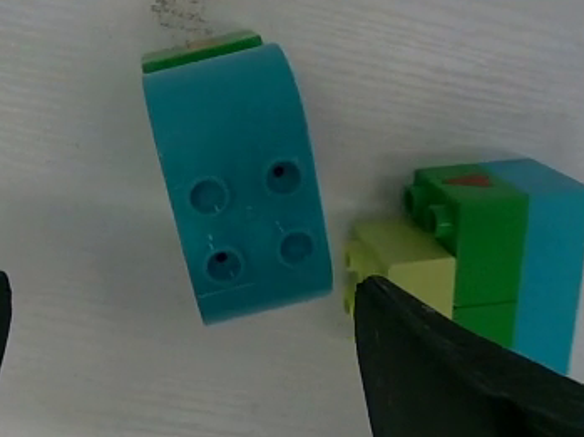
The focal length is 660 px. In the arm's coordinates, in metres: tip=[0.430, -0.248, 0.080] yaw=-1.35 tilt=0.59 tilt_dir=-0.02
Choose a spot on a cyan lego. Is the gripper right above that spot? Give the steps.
Cyan lego: at (228, 114)
Where the gripper would land: (156, 218)
Gap right in the picture ≈ 0.010 m
Gap up in the picture ≈ 0.040 m
Picture right, in the arm's axes = (cos(yaw), sin(yaw)) = (cos(-1.35), sin(-1.35)) = (0.219, -0.976)
Picture up, in the arm's axes = (-sin(yaw), cos(yaw)) = (0.976, 0.219)
Move = gap right × picture right + gap up × picture up = 0.010 × (0.219, -0.976) + 0.040 × (0.976, 0.219) = (0.041, -0.001) m
New position = tip + move = (0.430, -0.248) + (0.041, -0.001) = (0.471, -0.249) m
Distance to move = √(0.041² + (-0.001)²) = 0.041 m
Lined up (within 0.02 m)? 0.041 ≥ 0.02, so no
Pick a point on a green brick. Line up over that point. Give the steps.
Green brick: at (472, 211)
Where the gripper would land: (156, 218)
Gap right in the picture ≈ 0.080 m
Gap up in the picture ≈ 0.010 m
Picture right, in the arm's axes = (cos(yaw), sin(yaw)) = (cos(-1.35), sin(-1.35)) = (0.219, -0.976)
Picture up, in the arm's axes = (-sin(yaw), cos(yaw)) = (0.976, 0.219)
Move = gap right × picture right + gap up × picture up = 0.080 × (0.219, -0.976) + 0.010 × (0.976, 0.219) = (0.027, -0.076) m
New position = tip + move = (0.430, -0.248) + (0.027, -0.076) = (0.457, -0.324) m
Distance to move = √(0.027² + (-0.076)²) = 0.081 m
Lined up to begin with (within 0.02 m)? 0.081 ≥ 0.02, so no
